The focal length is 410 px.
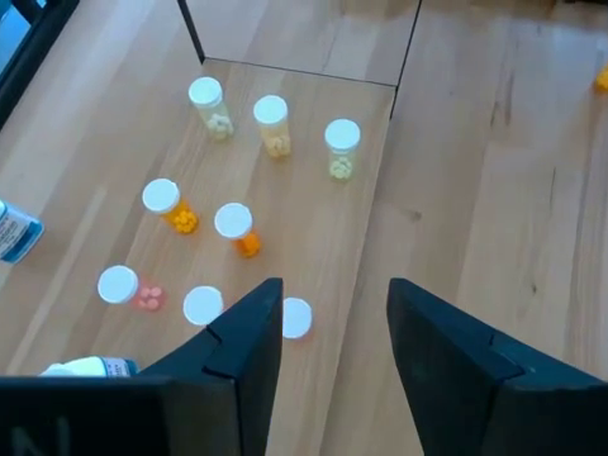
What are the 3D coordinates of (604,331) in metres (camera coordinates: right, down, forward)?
(0.259, 0.089, 0.354)

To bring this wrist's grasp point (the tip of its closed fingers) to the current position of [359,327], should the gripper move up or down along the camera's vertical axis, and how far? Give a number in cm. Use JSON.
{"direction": "down", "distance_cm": 6.9}

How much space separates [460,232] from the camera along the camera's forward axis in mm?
393

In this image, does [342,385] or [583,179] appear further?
[583,179]

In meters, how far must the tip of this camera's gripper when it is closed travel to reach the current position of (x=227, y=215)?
0.201

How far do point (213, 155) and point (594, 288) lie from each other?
0.367 m

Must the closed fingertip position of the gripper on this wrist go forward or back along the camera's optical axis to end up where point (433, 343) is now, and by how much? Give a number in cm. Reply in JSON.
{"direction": "back", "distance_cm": 3.4}

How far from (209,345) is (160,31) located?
1.760 feet

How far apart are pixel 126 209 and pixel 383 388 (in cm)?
30.6

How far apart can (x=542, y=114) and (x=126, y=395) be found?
49.8 centimetres

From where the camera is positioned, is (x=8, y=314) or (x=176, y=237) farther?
(x=8, y=314)

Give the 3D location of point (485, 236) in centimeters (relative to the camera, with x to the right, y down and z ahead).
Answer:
(17.2, 0.8, 39.0)

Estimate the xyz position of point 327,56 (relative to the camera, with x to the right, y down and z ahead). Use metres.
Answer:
(0.027, -0.199, 0.475)

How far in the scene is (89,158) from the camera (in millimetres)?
447

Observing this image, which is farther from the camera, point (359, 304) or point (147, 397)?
point (359, 304)

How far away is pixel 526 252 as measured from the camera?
0.382 meters

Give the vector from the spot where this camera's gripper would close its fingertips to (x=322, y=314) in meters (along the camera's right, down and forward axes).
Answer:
(0.007, 0.050, 0.220)

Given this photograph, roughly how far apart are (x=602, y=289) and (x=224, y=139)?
0.369 m

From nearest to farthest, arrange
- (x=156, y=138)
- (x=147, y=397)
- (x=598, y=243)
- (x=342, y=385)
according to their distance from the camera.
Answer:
(x=147, y=397)
(x=342, y=385)
(x=598, y=243)
(x=156, y=138)

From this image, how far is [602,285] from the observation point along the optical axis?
36.8 cm

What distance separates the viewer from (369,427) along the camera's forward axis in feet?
1.112

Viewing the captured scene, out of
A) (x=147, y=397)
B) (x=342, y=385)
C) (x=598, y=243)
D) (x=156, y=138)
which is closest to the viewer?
(x=147, y=397)

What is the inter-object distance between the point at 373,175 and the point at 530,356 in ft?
1.030

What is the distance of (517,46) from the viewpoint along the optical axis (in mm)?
467

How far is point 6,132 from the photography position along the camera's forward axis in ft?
1.535

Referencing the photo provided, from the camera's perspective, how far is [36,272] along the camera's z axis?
1.325ft

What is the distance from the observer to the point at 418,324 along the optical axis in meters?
0.082
